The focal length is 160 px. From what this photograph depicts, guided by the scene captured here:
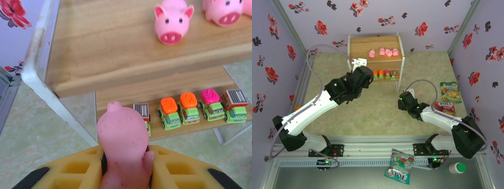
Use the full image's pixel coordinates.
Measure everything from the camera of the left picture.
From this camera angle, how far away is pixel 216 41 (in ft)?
0.462

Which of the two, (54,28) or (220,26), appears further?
(54,28)

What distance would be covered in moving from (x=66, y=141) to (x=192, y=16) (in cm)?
44.1

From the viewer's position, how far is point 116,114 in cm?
8.2

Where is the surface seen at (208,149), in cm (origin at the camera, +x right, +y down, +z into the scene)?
(21.4, 14.3, 39.8)

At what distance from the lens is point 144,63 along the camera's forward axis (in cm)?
13.5

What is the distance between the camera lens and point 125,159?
2.88 inches

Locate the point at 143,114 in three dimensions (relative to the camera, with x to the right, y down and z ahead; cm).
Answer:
(3.0, 3.3, 25.9)

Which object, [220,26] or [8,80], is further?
[8,80]

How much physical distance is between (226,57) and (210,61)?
0.015 metres

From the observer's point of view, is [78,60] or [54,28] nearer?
[78,60]

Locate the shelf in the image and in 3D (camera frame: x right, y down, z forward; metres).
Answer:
(99, 47), at (-0.027, -0.047, 0.155)

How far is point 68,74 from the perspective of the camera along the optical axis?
0.455 feet

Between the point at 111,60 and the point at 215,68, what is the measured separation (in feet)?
0.963

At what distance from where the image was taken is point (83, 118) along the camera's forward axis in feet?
1.619

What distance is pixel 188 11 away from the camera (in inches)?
5.02

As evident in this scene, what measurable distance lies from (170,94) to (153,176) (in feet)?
0.867

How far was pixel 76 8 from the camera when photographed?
20.8 cm
